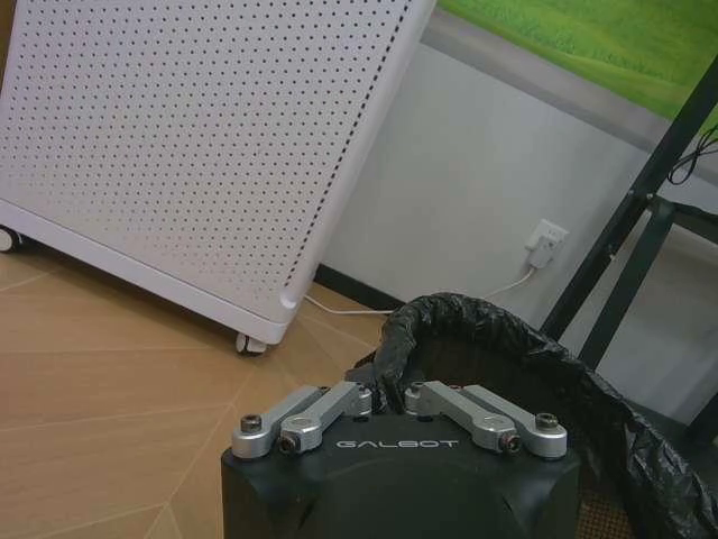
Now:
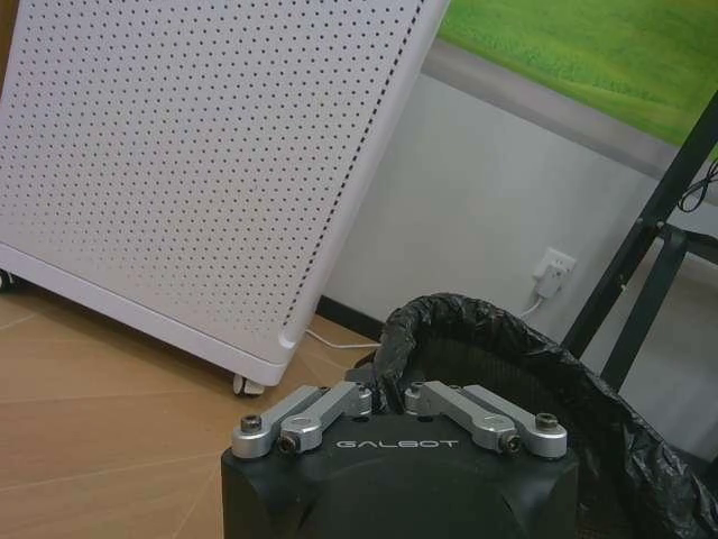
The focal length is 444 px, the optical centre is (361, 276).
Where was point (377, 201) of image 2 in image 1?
[375, 171]
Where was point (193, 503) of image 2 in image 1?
[202, 446]
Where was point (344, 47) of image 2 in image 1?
[347, 14]
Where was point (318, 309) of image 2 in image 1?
[316, 277]
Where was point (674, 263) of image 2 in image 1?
[660, 234]
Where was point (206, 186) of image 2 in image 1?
[211, 151]
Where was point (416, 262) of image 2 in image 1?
[412, 231]
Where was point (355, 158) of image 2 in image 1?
[355, 125]
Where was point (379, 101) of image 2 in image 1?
[380, 68]
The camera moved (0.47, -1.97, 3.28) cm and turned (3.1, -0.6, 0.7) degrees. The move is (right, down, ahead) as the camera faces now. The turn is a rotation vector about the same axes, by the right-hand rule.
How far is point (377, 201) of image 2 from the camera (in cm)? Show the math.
In image 1: (375, 171)
Lens distortion: small
Corrected for the turn = (375, 171) rotated by (-3.1, 0.6, -0.7) degrees = (378, 196)
Shift in y = 196 − 201 = -5 px, too small to triangulate
Estimated depth ≈ 115.7 cm
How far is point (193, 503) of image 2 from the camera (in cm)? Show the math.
In image 1: (202, 446)
Lens distortion: small
Corrected for the turn = (202, 446) rotated by (-3.1, 0.6, -0.7) degrees = (206, 475)
Shift in y = 475 − 503 = -28 px
Pixels from centre = 475 − 276 = 199 px
Depth = (focal length × move down − pixels from centre × move ahead) / shift = (444 × (-1.97) − 199 × 3.28) / (-28) = (-874.68 − 652.72) / (-28) = -1527.4 / (-28) = 54.6 cm
